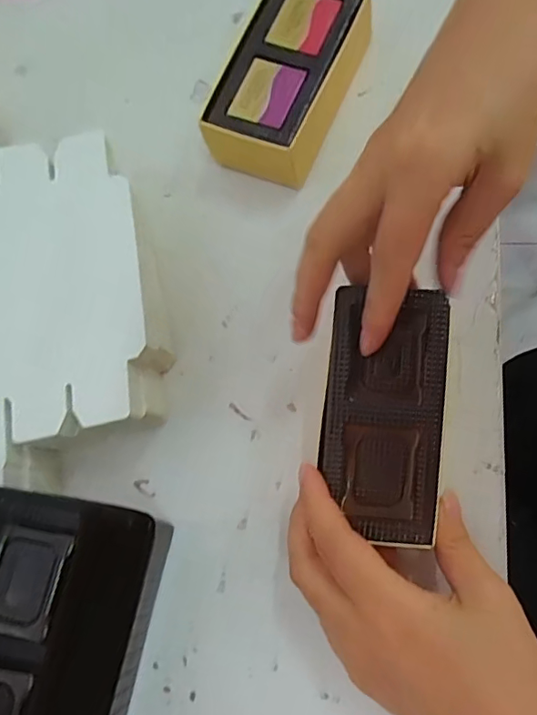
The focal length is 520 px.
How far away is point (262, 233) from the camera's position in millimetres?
317

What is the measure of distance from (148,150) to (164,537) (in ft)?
0.752

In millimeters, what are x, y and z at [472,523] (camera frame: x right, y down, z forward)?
(103, 84, 230)

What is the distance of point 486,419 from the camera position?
9.69 inches

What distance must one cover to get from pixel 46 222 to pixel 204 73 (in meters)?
0.144

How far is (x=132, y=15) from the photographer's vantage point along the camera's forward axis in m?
0.400

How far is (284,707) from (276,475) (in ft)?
0.357

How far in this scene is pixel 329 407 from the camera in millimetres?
228

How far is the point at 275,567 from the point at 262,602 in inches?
0.69

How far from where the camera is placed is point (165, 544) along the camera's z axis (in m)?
0.258

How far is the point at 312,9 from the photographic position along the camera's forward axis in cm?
32.2

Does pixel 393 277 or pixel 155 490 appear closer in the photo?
pixel 393 277

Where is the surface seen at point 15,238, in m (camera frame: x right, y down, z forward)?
(-0.120, -0.052, 0.308)

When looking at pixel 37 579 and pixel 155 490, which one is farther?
pixel 155 490

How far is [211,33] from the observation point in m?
0.383

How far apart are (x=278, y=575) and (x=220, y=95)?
256 mm

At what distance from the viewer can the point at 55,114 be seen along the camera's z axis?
37.9 centimetres

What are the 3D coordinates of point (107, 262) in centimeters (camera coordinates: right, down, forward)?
(-7.3, -4.1, 29.1)

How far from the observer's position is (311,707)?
216 mm

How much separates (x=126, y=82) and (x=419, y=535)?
33.1 centimetres
